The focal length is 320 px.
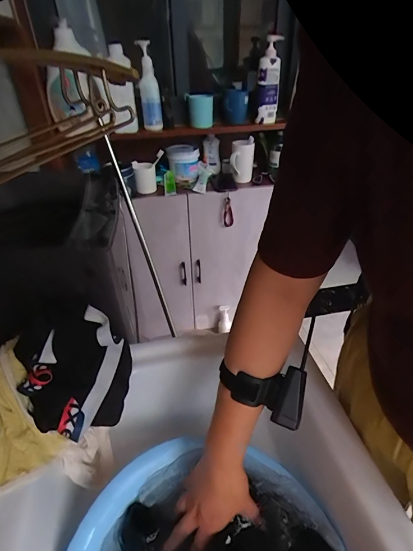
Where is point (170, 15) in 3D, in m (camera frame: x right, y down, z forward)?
(-0.108, -0.784, 0.980)

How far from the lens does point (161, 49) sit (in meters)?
1.015

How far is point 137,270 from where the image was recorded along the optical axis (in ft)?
3.930

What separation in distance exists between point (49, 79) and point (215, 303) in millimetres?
1027

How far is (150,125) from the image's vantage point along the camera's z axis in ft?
3.536

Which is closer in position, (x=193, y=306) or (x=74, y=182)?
(x=74, y=182)

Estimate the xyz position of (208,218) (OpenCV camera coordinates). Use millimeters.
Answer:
(8, -223, 1273)

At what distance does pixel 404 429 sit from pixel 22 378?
0.484m

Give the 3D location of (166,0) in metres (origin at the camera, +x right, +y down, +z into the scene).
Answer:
(-0.117, -0.813, 0.959)

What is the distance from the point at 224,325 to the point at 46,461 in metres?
1.144

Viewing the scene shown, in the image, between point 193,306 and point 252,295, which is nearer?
point 252,295

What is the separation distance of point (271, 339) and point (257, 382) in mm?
54

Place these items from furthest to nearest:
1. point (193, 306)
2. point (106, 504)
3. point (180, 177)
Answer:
point (193, 306) → point (180, 177) → point (106, 504)

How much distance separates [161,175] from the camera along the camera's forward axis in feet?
4.207

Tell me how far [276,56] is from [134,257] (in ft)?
2.689

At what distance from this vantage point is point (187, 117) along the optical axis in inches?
45.56

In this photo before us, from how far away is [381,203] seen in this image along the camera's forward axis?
0.248m

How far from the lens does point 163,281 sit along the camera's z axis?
132.8cm

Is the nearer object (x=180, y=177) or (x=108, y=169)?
(x=108, y=169)

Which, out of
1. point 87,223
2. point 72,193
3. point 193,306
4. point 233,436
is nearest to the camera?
point 233,436

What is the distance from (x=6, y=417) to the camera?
0.450 m

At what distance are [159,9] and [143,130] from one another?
340mm

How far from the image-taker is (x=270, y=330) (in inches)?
15.01
